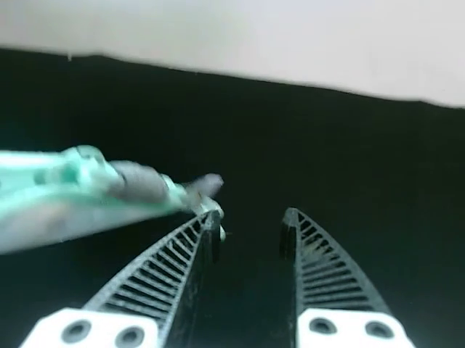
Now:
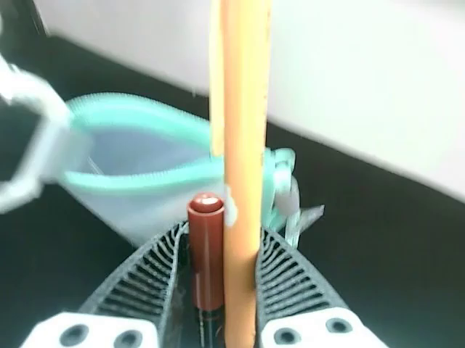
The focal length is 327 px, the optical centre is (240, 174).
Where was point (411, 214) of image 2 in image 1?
[318, 126]
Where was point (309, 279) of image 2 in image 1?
on the gripper
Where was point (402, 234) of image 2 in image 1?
[312, 148]
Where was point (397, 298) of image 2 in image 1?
[315, 211]
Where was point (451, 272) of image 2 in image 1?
[361, 171]
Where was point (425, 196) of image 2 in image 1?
[328, 102]
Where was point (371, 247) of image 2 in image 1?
[285, 171]
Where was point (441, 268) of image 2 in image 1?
[352, 170]
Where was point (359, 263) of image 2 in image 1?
[276, 191]
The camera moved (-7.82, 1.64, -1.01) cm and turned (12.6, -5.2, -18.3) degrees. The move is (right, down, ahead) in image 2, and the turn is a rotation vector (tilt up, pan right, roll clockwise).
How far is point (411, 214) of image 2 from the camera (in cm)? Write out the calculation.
In image 1: (318, 126)
Lens distortion: small
With the camera's turn undone = (318, 126) rotated by (-12.6, 5.2, 18.3) degrees = (350, 229)
Shift in x = 350 - 411 = -61 px
Pixels from centre = 350 - 240 = 110 px
Depth = (focal length · move right - pixels from centre · move ahead) / shift = (327 · (-7.82) - 110 · (-1.01)) / (-61) = (-2557.14 - (-111.1)) / (-61) = -2446.04 / (-61) = 40.1 cm
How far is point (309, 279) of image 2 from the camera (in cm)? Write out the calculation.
In image 1: it moves with the camera, so can't triangulate
Estimated depth ≈ 9.7 cm
